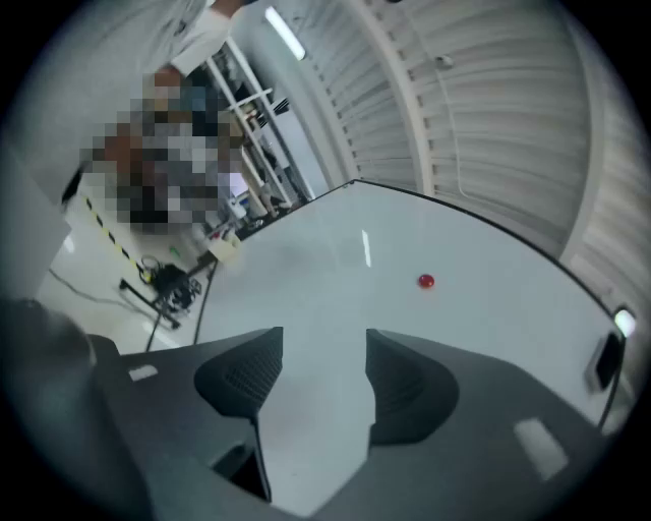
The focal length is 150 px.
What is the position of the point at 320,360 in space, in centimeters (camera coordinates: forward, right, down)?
(22.2, -0.6, 16.9)

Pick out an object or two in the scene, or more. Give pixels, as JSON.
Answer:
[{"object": "lit tube lamp", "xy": [286, 34]}]

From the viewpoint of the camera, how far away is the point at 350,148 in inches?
89.02

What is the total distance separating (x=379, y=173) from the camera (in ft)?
6.85

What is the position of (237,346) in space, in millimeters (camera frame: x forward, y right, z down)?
(60, -41, 42)

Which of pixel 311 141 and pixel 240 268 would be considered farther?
pixel 311 141

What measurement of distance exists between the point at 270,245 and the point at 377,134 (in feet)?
6.92

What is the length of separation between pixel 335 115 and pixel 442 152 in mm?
1816

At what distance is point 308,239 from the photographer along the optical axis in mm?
505

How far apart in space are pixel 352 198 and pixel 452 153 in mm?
1343

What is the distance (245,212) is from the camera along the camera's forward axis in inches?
74.35

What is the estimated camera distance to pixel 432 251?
0.973ft

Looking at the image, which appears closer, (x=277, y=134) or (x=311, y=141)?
(x=277, y=134)

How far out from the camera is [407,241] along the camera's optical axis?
1.135ft

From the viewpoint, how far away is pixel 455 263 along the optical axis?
25.5 centimetres

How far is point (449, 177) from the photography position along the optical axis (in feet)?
3.91

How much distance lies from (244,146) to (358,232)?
2344 mm

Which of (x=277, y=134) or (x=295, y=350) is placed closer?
(x=295, y=350)
